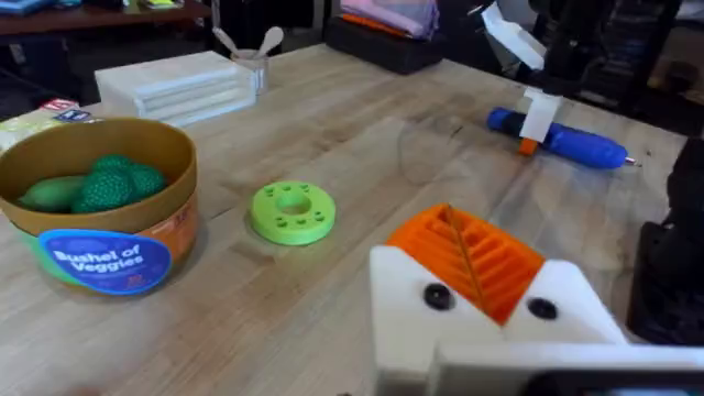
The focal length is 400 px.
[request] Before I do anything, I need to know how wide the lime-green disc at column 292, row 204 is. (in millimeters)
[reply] 85 mm.
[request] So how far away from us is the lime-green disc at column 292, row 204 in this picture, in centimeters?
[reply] 44.0 cm.
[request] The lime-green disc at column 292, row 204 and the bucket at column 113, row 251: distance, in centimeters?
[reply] 19.1 cm.
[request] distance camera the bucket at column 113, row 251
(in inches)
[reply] 11.2 in.
